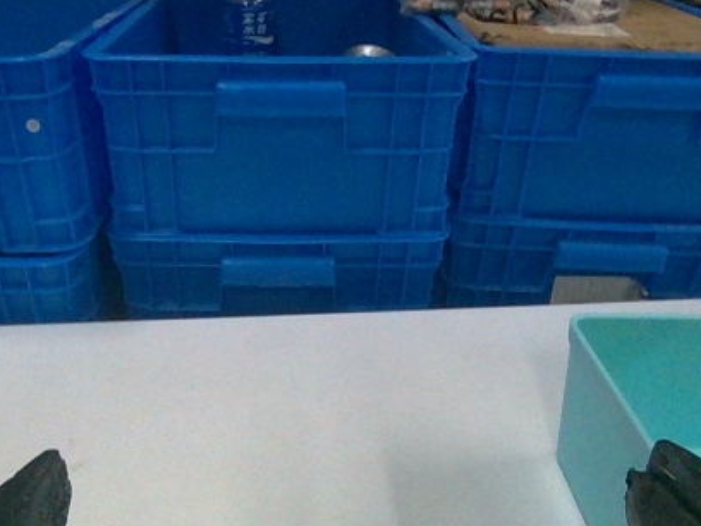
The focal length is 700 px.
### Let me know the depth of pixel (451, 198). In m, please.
Close to 0.690 m.

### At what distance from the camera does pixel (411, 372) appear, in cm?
It's 53.6 cm away.

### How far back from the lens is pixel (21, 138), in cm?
Looks like 51.5 cm.

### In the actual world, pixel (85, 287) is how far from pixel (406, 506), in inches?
Approximately 13.5 in.

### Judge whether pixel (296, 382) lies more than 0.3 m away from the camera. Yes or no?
yes

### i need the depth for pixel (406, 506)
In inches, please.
About 16.2 in.

